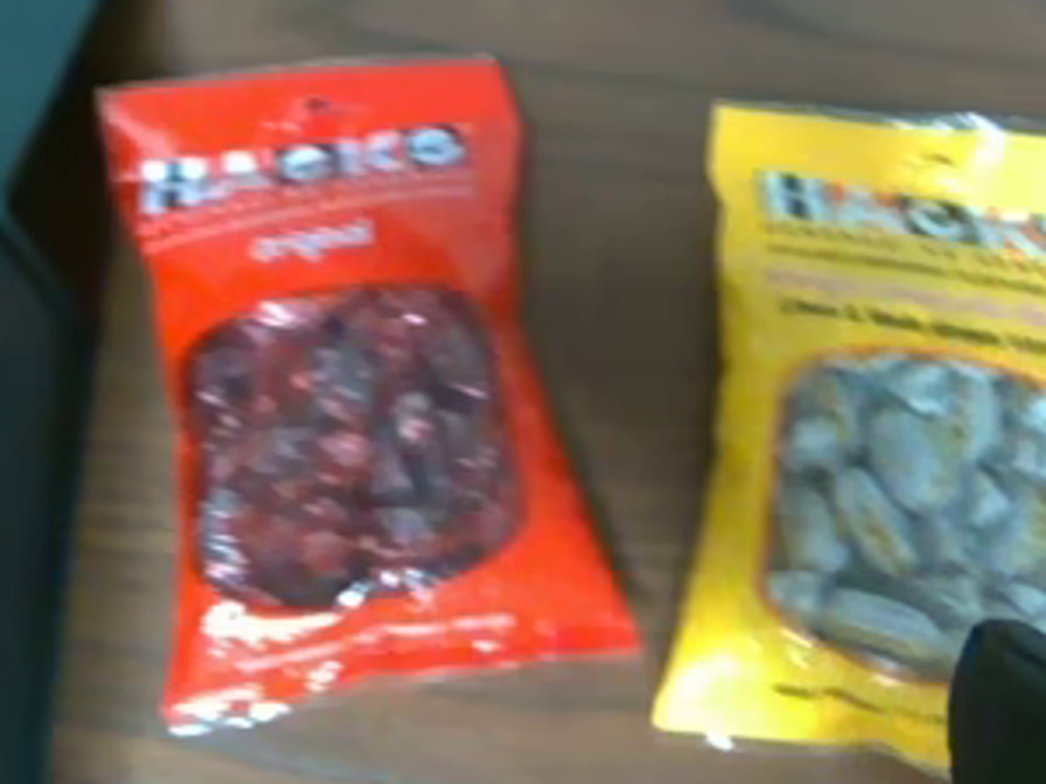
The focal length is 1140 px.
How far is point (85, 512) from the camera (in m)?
0.301
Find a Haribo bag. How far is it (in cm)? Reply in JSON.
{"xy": [383, 530], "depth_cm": 26.9}
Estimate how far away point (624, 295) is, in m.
0.317
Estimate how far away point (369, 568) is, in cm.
26.7
